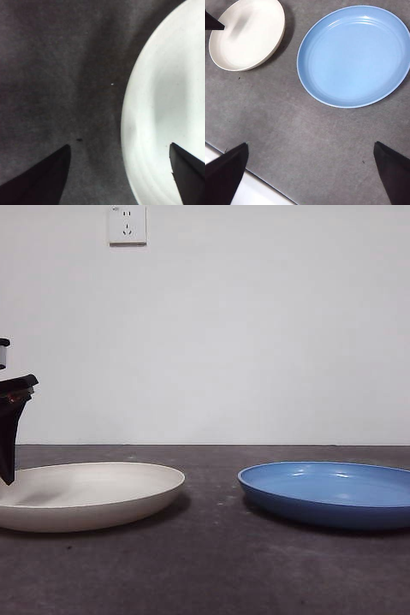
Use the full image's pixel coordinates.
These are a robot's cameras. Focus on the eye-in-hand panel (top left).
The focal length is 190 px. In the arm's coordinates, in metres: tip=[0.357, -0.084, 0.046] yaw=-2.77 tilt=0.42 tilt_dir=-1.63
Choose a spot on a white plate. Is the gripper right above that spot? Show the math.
White plate: pixel (203, 85)
Where the gripper would land: (120, 147)
Error right in the picture ~ 0.072 m
Error up in the picture ~ 0.044 m
Picture right, in the arm's axes = (cos(yaw), sin(yaw)) = (cos(-2.77), sin(-2.77)) = (-0.932, -0.363)
Picture up, in the arm's axes = (-sin(yaw), cos(yaw)) = (0.363, -0.932)
Move = error right * picture right + error up * picture up = 0.072 * (-0.932, -0.363) + 0.044 * (0.363, -0.932) = (-0.051, -0.067) m
Target = tip + move = (0.357, -0.084) + (-0.051, -0.067) = (0.306, -0.151) m
Distance to move = sqrt((-0.051)**2 + (-0.067)**2) = 0.084 m
Lined up (within 0.02 m)? 0.084 >= 0.02, so no
